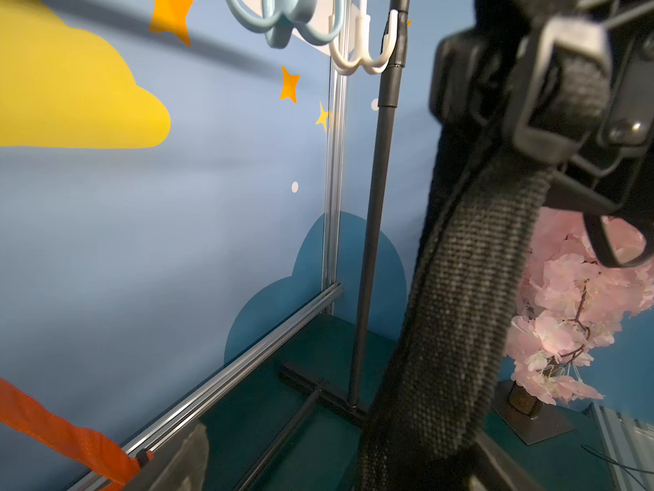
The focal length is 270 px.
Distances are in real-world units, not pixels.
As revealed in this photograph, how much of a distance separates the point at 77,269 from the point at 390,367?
1.345 ft

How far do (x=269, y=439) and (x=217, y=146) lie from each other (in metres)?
0.500

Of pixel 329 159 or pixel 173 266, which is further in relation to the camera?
pixel 329 159

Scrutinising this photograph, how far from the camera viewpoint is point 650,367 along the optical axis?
1.808ft

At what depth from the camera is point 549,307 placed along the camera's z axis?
0.335 m

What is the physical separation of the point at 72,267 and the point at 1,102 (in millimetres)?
163

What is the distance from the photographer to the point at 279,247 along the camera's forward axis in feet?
2.199

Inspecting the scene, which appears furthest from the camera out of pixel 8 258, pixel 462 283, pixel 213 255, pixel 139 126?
pixel 213 255

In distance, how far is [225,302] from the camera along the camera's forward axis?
55.5cm

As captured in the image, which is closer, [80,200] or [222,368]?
[80,200]

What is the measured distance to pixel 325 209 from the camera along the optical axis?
2.682 feet

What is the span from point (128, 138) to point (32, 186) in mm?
109

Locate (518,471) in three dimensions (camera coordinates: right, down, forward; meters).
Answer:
(0.046, 0.051, 0.063)

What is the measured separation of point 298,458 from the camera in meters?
0.470

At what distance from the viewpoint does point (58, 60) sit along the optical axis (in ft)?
0.955

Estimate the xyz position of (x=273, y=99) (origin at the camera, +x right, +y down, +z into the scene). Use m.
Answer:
(-0.105, -0.265, 0.559)

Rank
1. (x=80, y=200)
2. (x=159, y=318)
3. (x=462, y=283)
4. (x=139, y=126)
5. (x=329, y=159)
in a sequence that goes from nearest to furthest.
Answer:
(x=462, y=283), (x=80, y=200), (x=139, y=126), (x=159, y=318), (x=329, y=159)

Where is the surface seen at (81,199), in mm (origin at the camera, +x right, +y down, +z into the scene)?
(-288, -49, 327)

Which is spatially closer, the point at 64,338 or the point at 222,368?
the point at 64,338

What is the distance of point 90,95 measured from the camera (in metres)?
0.318

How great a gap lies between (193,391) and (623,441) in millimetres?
870

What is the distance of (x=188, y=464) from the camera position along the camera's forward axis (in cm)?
7.5

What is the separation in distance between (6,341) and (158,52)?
0.359m
